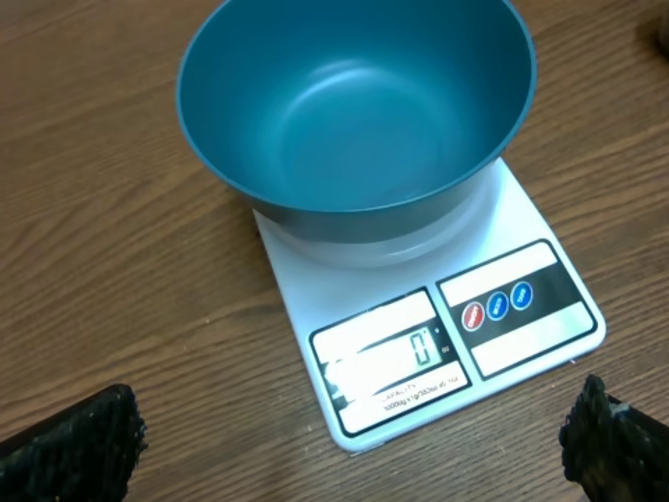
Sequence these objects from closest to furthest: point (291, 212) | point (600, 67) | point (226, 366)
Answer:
point (291, 212) < point (226, 366) < point (600, 67)

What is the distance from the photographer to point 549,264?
236mm

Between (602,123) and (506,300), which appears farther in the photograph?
(602,123)

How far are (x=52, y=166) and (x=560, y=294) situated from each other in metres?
0.358

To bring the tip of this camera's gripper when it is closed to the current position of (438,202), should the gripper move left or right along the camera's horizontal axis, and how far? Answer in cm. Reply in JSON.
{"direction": "right", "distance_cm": 3.8}

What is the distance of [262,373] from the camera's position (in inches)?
9.91

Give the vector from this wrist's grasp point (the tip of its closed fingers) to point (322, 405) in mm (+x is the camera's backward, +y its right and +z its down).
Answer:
(-129, -11, 42)

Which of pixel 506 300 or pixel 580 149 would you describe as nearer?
pixel 506 300

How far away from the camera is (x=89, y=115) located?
367 mm

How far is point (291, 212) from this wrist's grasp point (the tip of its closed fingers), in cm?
10.4

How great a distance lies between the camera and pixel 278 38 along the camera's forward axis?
0.267 meters

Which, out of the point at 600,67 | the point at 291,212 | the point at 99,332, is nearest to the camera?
the point at 291,212

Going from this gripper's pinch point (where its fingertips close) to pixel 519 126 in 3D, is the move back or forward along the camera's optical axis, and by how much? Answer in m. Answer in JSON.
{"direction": "forward", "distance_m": 0.081}

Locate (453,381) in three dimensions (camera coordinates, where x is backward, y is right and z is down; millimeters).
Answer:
(-221, 59, 65)

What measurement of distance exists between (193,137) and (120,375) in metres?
0.147

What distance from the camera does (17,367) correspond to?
0.274 metres

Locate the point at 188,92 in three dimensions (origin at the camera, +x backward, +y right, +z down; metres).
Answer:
(-0.220, -0.069, -0.076)

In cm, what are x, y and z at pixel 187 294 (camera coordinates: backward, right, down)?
(-28.1, -8.9, 2.7)

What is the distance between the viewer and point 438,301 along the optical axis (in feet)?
0.774

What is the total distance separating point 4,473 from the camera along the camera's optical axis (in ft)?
0.211

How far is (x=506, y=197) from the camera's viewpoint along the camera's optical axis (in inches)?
10.07

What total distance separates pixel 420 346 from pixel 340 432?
5.7 centimetres

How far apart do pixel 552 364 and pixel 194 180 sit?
25.3 centimetres

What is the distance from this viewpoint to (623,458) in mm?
76

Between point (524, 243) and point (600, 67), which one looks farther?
point (600, 67)

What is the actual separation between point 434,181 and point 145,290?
0.613 feet

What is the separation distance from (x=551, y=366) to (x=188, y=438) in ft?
0.625
